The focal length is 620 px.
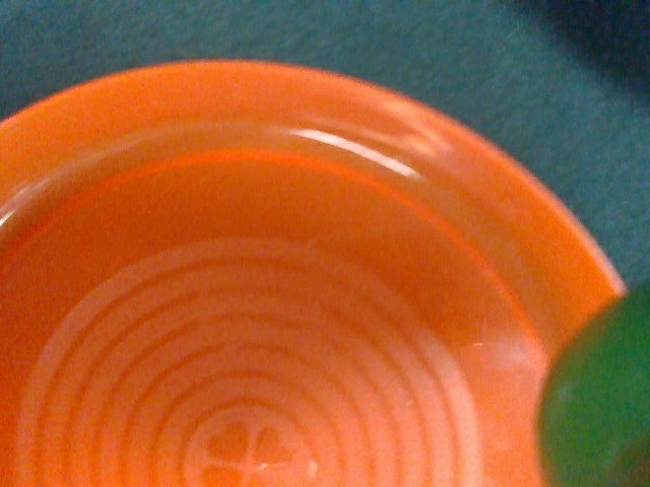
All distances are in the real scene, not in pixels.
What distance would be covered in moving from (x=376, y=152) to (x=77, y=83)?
0.242 ft

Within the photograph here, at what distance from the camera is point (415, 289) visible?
0.15 metres

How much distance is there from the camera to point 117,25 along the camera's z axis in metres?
0.15

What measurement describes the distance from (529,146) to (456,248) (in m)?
0.03

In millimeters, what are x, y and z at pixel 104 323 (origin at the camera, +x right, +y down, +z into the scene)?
(-53, 19, 148)

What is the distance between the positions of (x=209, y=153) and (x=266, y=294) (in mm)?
36

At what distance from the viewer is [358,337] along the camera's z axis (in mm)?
148

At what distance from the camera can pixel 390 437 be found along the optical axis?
148 mm

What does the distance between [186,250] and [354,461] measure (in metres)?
0.07

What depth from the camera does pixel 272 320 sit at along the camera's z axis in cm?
14.8

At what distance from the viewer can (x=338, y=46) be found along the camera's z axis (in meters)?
0.15

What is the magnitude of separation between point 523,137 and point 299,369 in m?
0.08

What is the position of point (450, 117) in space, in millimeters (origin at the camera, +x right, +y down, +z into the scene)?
(30, -31, 149)

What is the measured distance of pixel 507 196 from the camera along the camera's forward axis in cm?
13.6

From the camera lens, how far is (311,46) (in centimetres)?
14.9

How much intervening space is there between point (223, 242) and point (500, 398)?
0.07 m

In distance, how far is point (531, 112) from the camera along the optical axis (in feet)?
0.49

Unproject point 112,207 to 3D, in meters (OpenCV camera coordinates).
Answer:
(-0.051, -0.009, 0.147)
